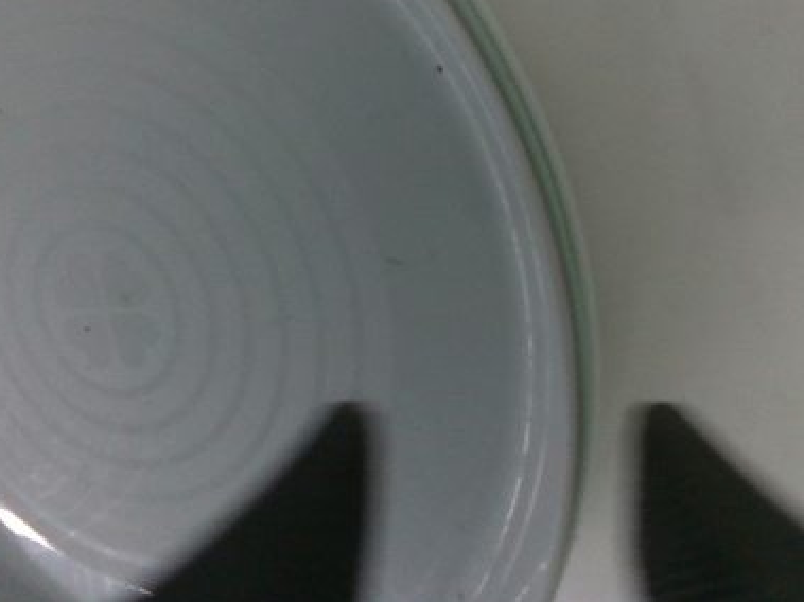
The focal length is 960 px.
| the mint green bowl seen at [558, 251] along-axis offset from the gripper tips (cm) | 3.9 |
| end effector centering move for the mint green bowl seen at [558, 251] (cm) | right: 1.2 and up: 1.7 |
